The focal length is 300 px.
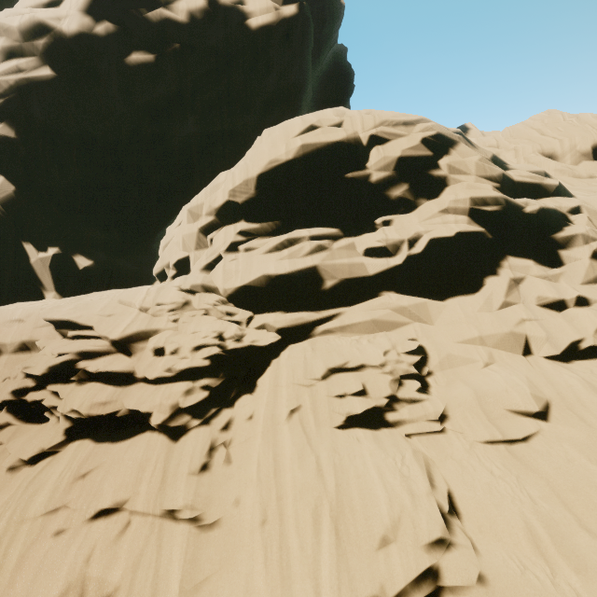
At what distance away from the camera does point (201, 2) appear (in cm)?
2412

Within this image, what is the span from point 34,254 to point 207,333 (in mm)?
16328

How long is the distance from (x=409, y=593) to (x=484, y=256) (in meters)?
12.6

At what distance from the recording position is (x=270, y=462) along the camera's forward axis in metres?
8.37

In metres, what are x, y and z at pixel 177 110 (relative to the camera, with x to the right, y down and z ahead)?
(-10.02, -15.58, 24.75)

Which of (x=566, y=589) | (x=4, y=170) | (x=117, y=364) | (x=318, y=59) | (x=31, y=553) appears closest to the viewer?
(x=566, y=589)

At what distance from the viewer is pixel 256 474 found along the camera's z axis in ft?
26.5

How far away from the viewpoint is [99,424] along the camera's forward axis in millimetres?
9352

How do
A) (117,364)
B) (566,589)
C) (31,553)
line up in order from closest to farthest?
(566,589)
(31,553)
(117,364)

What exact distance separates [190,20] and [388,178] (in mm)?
23177

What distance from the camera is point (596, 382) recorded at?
33.4 feet

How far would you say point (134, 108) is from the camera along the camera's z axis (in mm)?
24156

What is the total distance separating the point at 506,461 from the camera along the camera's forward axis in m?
8.48

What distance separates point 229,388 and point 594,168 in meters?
31.5

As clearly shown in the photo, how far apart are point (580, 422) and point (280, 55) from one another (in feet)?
110

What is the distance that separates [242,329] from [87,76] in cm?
2386

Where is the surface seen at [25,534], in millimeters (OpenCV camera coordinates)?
(-6252, 5418, 6840)

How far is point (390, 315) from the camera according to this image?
12.9m

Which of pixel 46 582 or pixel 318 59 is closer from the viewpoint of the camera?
pixel 46 582

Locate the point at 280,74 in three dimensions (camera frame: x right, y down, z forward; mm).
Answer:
(-1727, -21302, 28344)

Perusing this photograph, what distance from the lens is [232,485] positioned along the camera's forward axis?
7707 mm

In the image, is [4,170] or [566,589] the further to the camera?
[4,170]
